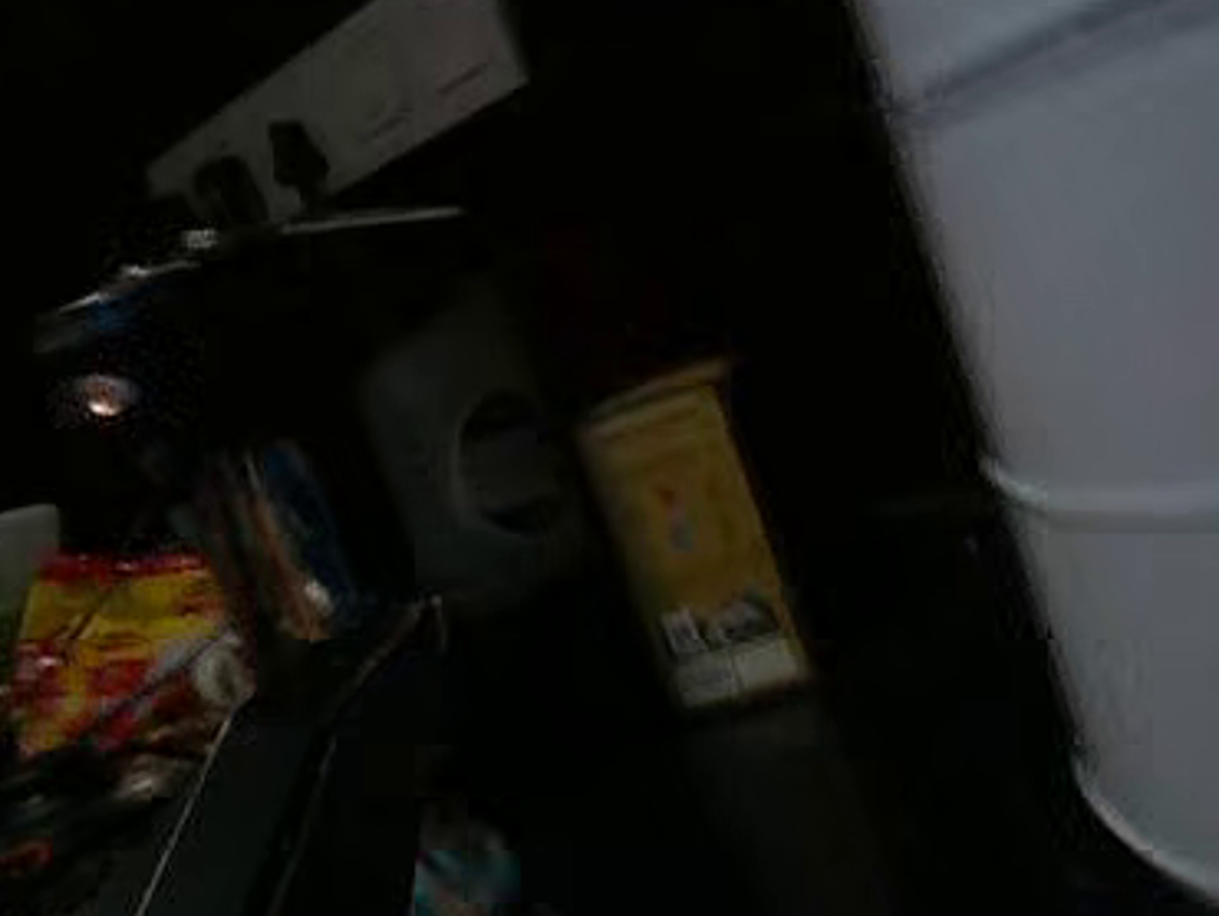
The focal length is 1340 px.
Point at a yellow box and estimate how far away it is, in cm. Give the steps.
Location: (696, 545)
Edge pixels: (646, 384), (736, 704)
Span in pixels = √((736 - 646)² + (704 - 384)²) = 332 px
Physical span ≈ 15.0 cm
Distance from the camera = focal length · physical span / span in pixels = 1340 · 15.0 / 332 = 60.5 cm
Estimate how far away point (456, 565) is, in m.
0.563
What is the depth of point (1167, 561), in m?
0.308
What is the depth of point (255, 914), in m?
0.071
